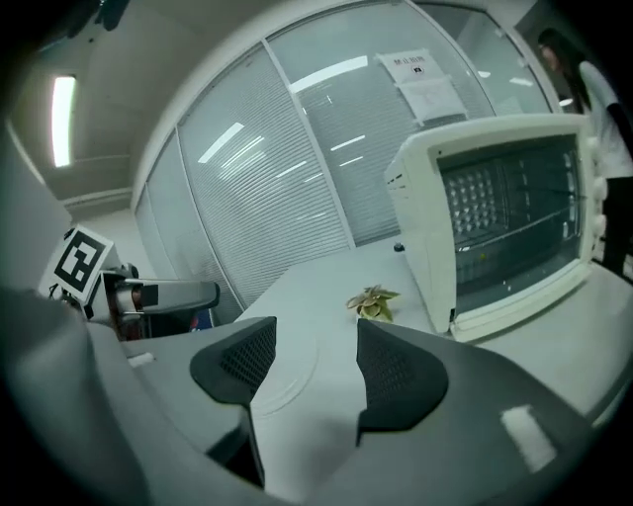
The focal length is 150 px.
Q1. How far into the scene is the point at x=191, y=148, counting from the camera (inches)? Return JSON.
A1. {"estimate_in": 34}

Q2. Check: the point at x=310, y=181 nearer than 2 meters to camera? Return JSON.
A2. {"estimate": true}

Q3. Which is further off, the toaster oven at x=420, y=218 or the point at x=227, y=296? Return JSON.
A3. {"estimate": "point at x=227, y=296"}

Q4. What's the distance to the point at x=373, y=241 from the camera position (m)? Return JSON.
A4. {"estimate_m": 0.75}

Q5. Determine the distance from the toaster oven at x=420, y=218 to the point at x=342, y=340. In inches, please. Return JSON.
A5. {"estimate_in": 10}

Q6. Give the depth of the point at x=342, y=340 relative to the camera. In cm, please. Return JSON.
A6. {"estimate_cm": 25}

